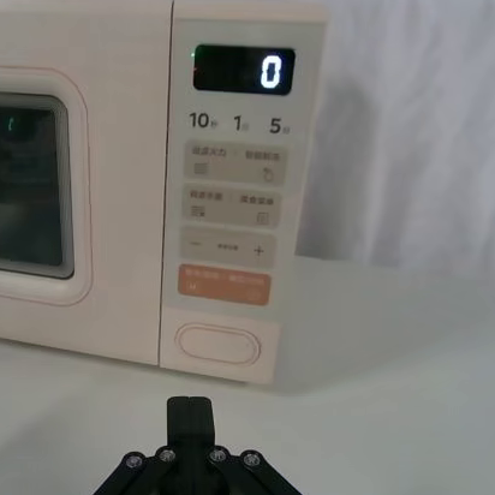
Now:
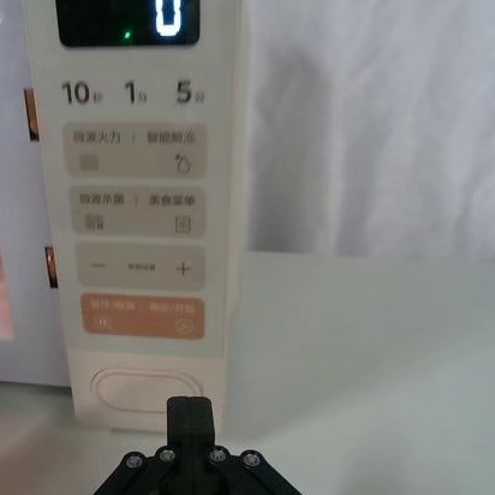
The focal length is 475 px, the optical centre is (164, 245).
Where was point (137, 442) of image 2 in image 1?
[203, 386]
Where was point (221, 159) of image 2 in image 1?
[296, 174]
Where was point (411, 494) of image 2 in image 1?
[415, 442]
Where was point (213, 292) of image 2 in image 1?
[278, 271]
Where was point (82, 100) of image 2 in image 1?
[202, 125]
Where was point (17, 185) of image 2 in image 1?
[145, 180]
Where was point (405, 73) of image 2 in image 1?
[445, 111]
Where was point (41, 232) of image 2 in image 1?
[157, 217]
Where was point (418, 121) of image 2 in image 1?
[453, 153]
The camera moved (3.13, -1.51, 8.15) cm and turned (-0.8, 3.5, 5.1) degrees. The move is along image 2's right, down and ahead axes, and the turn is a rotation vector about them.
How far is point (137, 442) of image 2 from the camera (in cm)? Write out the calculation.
Same point in image 1: (203, 386)
Lens distortion: small
Corrected for the turn = (203, 386) rotated by (0.8, -3.5, -5.1) degrees = (186, 376)
Parallax in y = 376 - 442 = -66 px
Pixels from centre = 376 - 245 = 131 px
Depth = (focal length * move down - pixels from centre * move ahead) / parallax = (475 * (-1.51) - 131 * 8.15) / (-66) = (-717.25 - 1067.65) / (-66) = -1784.9 / (-66) = 27.0 cm
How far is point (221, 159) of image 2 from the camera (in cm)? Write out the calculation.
Same point in image 1: (296, 174)
Lens distortion: small
Corrected for the turn = (296, 174) rotated by (0.8, -3.5, -5.1) degrees = (259, 158)
Parallax in x = 259 - 221 = 38 px
Pixels from centre = 259 - 164 = 95 px
Depth = (focal length * move right - pixels from centre * move ahead) / parallax = (475 * 3.13 - 95 * 8.15) / 38 = (1486.75 - 774.25) / 38 = 712.5 / 38 = 18.8 cm
